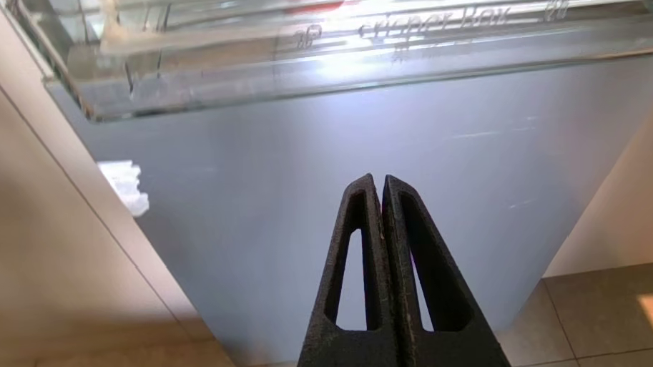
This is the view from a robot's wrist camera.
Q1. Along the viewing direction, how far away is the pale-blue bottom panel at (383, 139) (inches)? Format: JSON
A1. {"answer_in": 20.1}

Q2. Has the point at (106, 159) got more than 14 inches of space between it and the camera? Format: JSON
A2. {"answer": true}

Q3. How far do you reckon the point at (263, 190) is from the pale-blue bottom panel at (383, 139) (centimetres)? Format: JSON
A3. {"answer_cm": 15.4}

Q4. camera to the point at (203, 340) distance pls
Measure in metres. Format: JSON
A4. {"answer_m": 1.090}

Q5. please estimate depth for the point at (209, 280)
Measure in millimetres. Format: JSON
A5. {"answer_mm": 696}

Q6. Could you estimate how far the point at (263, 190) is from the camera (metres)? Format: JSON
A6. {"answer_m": 0.551}

